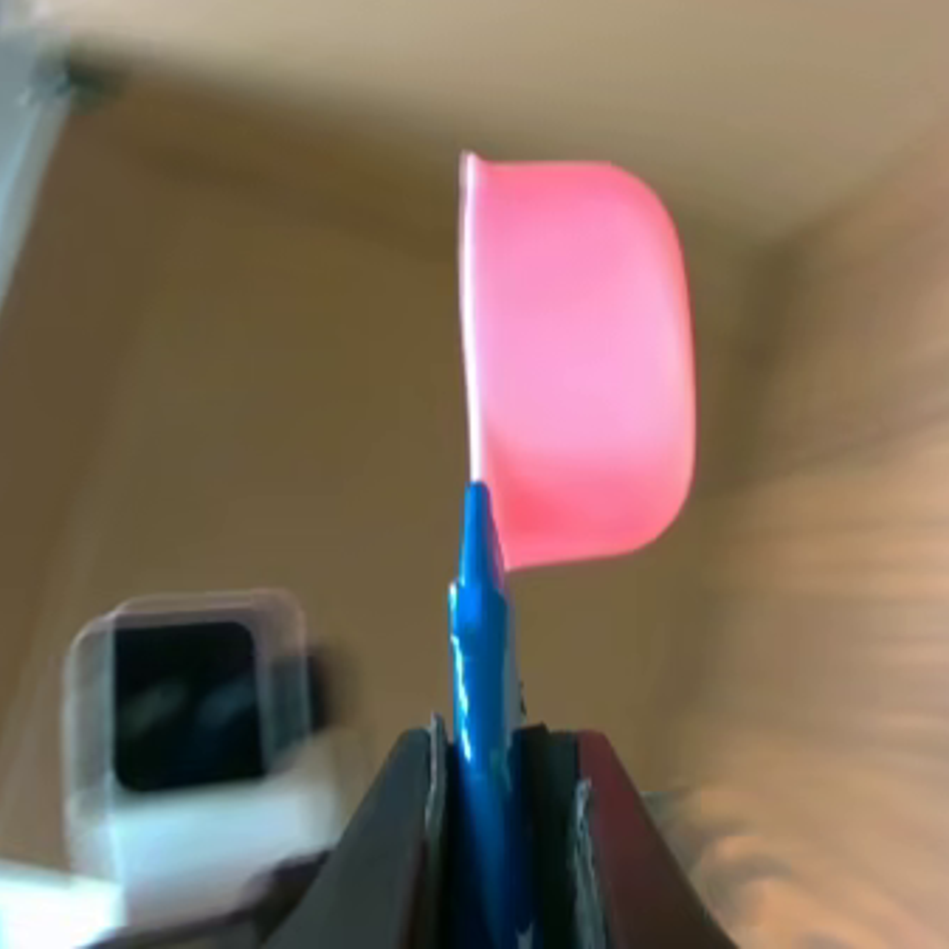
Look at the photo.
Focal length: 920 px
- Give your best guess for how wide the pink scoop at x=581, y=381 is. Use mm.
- Close to 32 mm.
